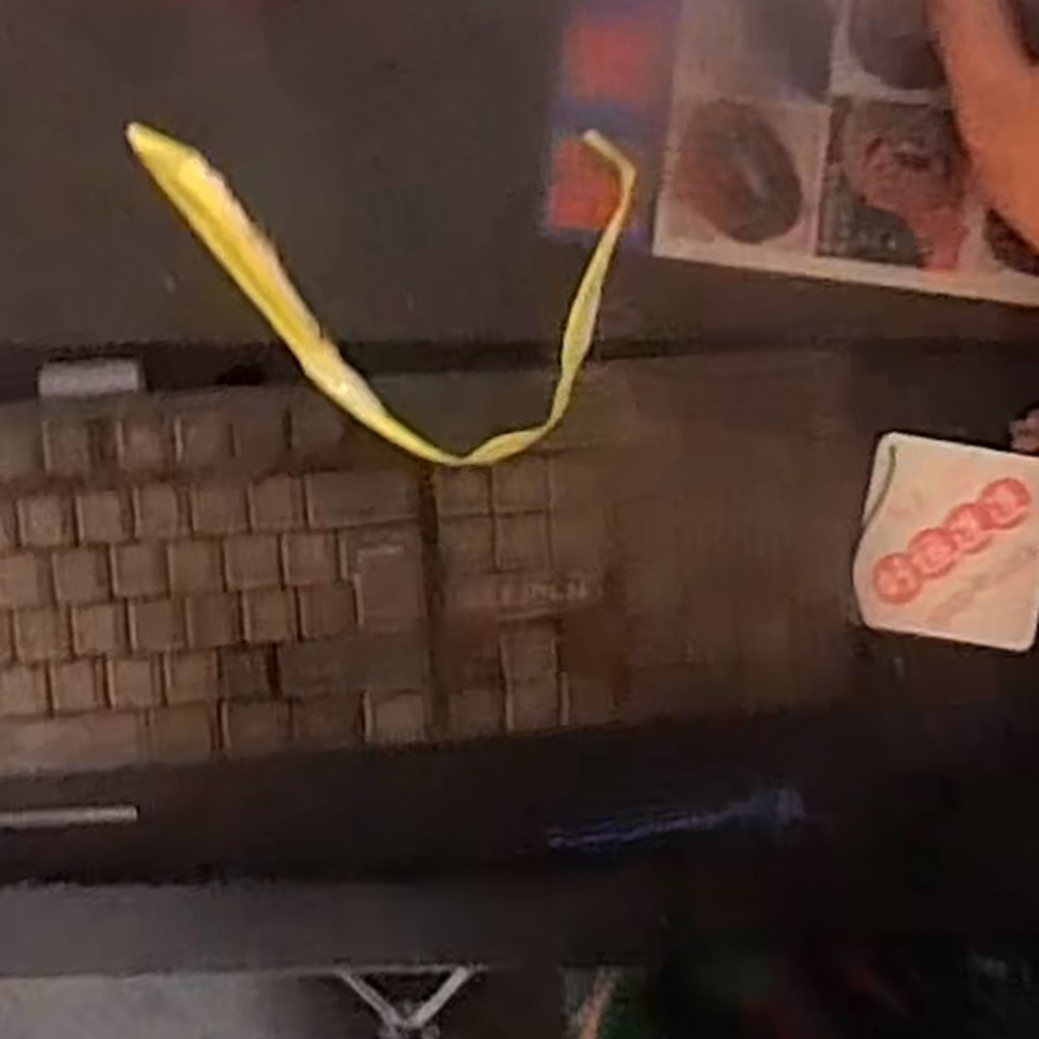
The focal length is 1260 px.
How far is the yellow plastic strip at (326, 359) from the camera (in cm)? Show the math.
Opposite edges: (131, 152), (635, 168)
Physical size ≈ 16.4 cm
Size in the image = √((635 − 131)² + (168 − 152)²) = 504 px
Distance = focal length × physical size / size in the image = 1260 × 16.4 / 504 = 41.0 cm
